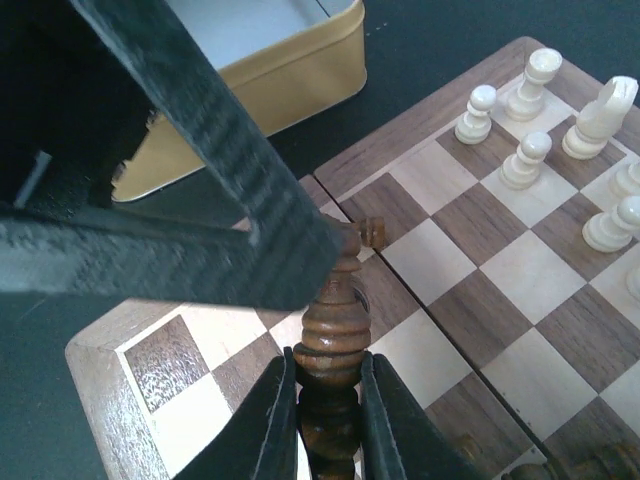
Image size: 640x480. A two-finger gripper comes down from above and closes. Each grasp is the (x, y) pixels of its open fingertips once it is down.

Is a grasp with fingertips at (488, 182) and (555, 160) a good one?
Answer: Yes

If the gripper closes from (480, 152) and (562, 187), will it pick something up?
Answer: Yes

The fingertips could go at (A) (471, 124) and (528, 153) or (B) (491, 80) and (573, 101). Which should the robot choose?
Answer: B

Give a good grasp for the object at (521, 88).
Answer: [[499, 102], [558, 95]]

